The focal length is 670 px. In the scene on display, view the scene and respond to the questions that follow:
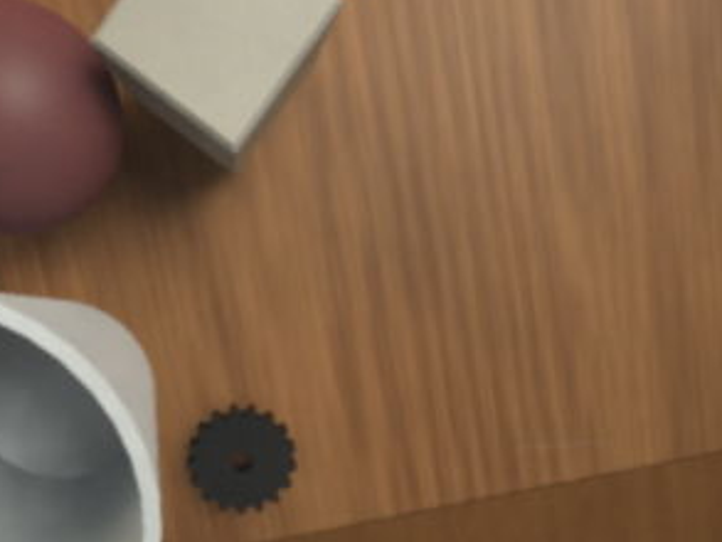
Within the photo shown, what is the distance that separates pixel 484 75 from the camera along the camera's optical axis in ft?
0.701

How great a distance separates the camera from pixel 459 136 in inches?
8.40

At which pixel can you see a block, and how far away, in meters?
(215, 28), 0.143 meters

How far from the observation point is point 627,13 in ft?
0.724

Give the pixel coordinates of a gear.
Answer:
[247, 476]

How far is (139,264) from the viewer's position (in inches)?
7.76

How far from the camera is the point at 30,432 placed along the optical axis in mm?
188

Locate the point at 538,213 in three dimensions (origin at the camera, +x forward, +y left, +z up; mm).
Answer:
(219, -53, 16)

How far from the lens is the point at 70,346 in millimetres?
103

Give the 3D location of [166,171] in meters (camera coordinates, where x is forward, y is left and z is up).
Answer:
(0.197, 0.059, 0.029)

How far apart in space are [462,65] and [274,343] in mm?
100

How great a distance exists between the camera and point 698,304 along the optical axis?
0.231 metres

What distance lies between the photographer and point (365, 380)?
0.697ft

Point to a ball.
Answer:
(1, 114)
